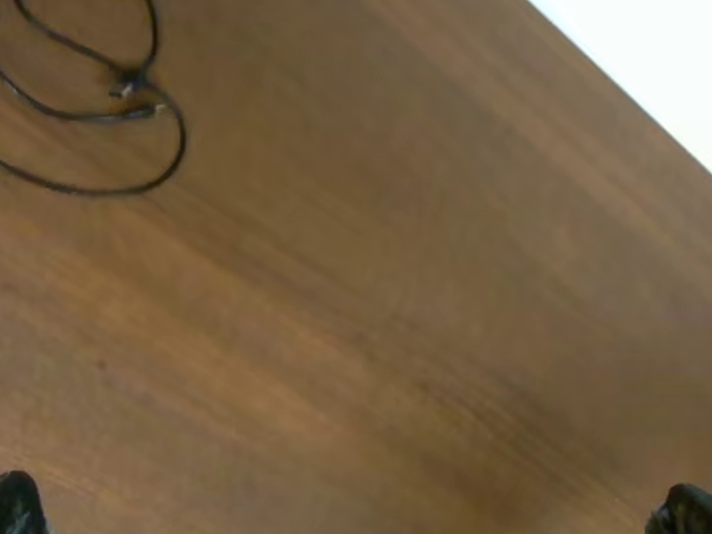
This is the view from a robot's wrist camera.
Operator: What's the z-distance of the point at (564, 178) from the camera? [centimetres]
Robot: About 62.3 cm
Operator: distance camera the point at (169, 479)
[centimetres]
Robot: About 40.0 cm
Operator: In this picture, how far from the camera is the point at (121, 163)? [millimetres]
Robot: About 434 mm
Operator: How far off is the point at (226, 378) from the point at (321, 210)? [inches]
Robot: About 5.8 in
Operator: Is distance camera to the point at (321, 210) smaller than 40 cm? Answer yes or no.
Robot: No
